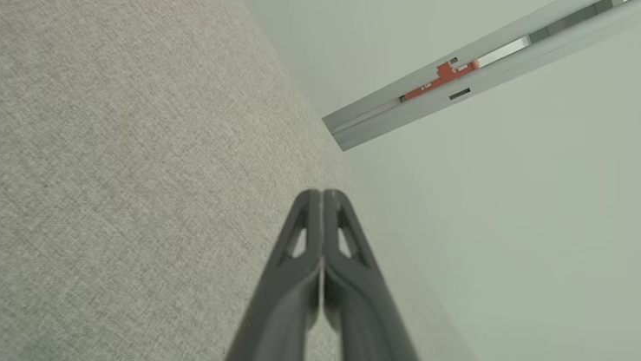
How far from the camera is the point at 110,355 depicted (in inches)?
6.32

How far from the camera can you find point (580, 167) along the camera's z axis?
0.757 metres

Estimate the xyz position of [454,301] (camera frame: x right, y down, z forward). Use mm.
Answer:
(314, 282, 994)

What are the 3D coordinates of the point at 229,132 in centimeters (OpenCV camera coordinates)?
(-5.9, -3.2, 27.5)

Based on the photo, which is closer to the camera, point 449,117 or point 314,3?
point 314,3

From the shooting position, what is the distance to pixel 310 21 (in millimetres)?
696

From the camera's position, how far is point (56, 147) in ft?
0.557

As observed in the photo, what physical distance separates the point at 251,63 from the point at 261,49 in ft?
0.151

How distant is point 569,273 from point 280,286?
0.999m

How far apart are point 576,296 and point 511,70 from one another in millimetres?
556

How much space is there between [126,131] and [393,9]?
56.8 cm

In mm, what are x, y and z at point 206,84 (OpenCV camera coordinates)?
(-74, -63, 274)

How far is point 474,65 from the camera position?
0.700 m

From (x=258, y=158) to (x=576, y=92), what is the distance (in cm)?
61.8

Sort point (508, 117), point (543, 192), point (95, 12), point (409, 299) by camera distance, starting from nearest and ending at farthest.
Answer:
point (95, 12), point (409, 299), point (508, 117), point (543, 192)

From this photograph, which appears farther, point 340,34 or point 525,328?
point 525,328

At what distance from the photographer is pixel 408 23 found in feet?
2.226

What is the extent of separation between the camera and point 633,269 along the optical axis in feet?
2.846

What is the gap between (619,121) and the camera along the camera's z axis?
0.703 meters

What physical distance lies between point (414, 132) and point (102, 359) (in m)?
0.684

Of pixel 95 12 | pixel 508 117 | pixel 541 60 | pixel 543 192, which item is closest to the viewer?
pixel 95 12

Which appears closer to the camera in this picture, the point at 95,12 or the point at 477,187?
the point at 95,12

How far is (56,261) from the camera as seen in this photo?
0.155 meters
